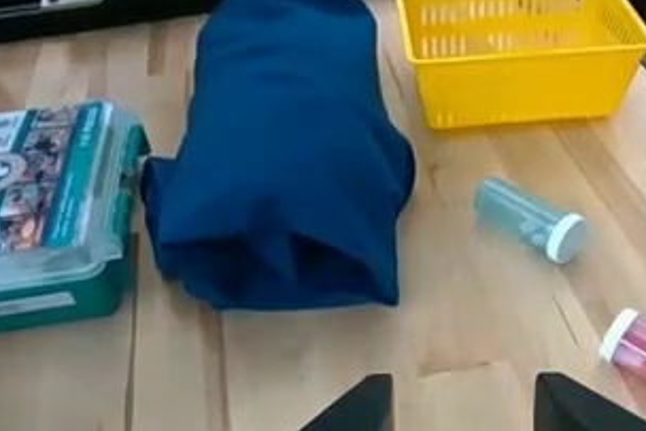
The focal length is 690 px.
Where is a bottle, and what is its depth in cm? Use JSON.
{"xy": [553, 230], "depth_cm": 35.3}
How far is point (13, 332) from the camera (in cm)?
34.9
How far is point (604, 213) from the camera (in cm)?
39.5
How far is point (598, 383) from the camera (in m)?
0.314
